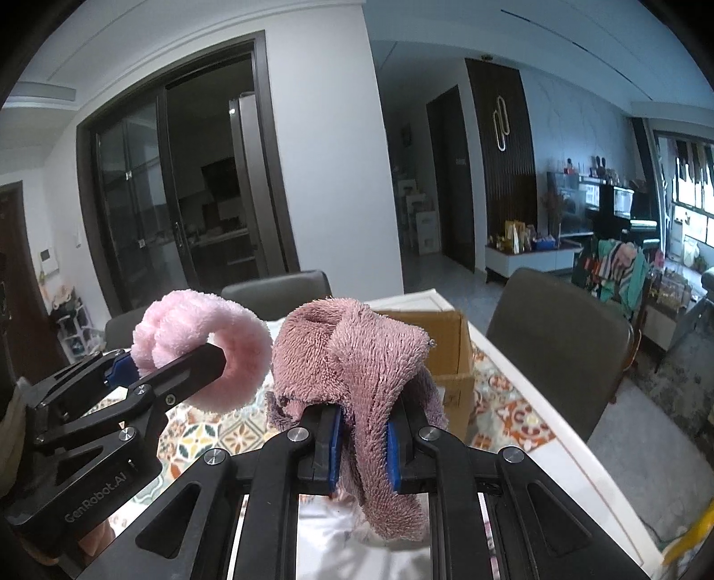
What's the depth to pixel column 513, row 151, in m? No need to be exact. 2.14m.
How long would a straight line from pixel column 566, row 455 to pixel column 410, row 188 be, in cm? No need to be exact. 405cm.
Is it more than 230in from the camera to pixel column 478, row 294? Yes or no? No.
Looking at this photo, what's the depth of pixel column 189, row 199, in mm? 3170mm.
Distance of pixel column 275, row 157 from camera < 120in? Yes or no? Yes.
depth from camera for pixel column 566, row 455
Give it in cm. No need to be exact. 24cm.
